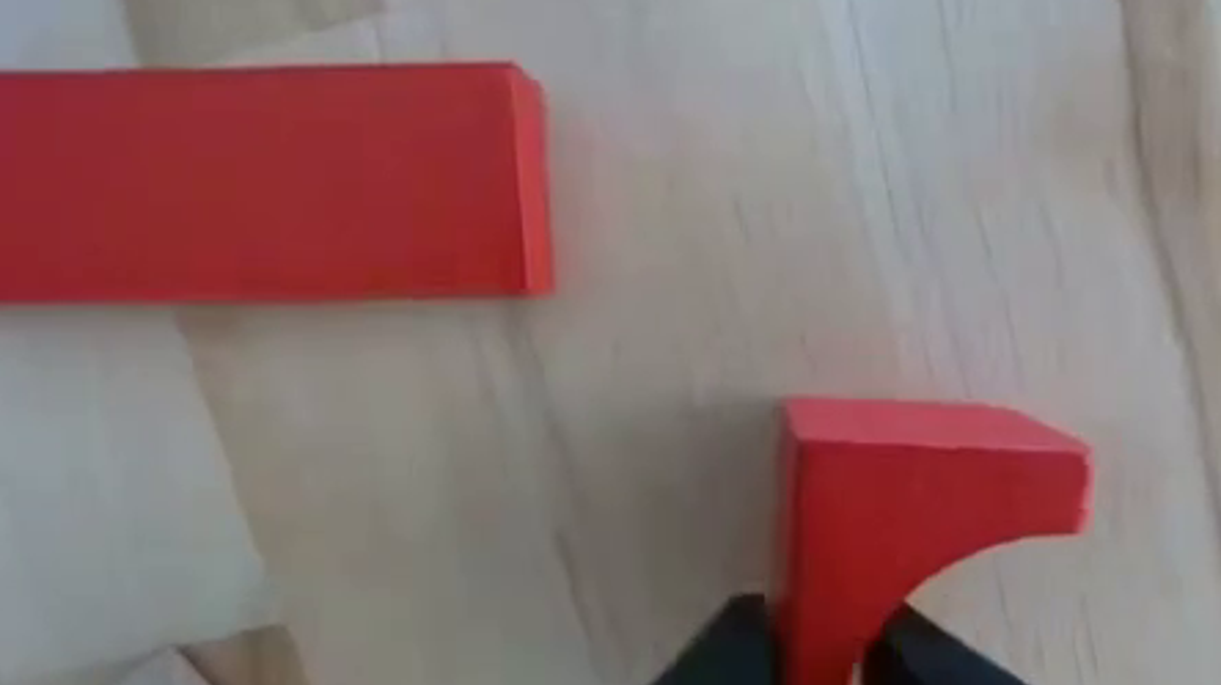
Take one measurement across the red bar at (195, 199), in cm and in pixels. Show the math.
Physical size ≈ 2.3 cm
Opposite edges: (193, 73), (197, 301)
Size in pixels = √((197 - 193)² + (301 - 73)²) = 228 px
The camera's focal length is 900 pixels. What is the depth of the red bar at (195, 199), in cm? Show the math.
Depth = focal length · physical size / size in pixels = 900 · 2.3 / 228 = 9.1 cm
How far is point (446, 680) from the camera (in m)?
0.123
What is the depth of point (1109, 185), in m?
0.109
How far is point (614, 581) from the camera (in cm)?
12.0
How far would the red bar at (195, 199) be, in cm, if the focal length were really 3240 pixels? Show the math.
Depth = focal length · physical size / size in pixels = 3240 · 2.3 / 228 = 32.7 cm
